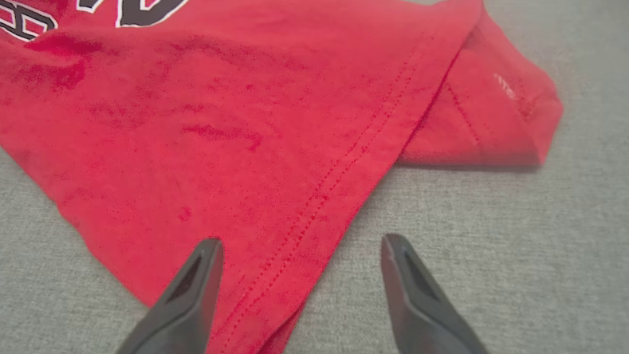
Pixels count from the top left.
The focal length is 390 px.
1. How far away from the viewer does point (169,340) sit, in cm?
7.0 cm, roughly.
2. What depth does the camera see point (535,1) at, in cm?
The depth is 24.6 cm.
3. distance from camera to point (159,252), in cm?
That's 13.8 cm.
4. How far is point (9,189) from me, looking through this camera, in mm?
The depth is 181 mm.
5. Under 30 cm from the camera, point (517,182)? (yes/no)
Yes.
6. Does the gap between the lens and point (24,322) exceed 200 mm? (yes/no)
No.
